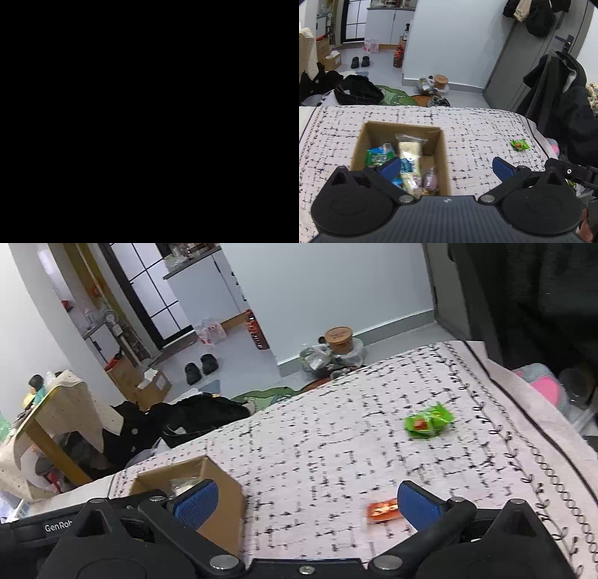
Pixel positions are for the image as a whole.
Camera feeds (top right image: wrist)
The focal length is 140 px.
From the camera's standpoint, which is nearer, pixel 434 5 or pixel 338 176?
pixel 338 176

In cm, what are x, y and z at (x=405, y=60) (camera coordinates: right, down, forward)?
(-40.2, -61.3, 118.2)

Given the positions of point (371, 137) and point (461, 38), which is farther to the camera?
point (461, 38)

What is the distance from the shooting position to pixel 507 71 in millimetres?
1211

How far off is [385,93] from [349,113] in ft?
2.96

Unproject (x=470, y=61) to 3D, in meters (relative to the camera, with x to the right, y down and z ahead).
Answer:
(0.235, -0.647, 1.296)

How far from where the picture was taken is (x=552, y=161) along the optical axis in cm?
13.6

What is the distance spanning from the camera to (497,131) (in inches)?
17.14

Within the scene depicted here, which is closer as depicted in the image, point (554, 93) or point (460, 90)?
point (554, 93)

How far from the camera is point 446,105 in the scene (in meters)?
1.09

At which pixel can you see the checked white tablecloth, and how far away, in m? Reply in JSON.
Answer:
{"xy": [476, 127], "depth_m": 0.429}

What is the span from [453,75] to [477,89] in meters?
0.35

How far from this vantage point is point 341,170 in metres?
0.07

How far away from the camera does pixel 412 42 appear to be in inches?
41.59

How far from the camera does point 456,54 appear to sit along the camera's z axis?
1.23m

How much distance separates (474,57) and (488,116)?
1.03 metres

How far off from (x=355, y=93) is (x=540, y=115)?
1067 millimetres

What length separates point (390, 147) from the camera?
0.27m
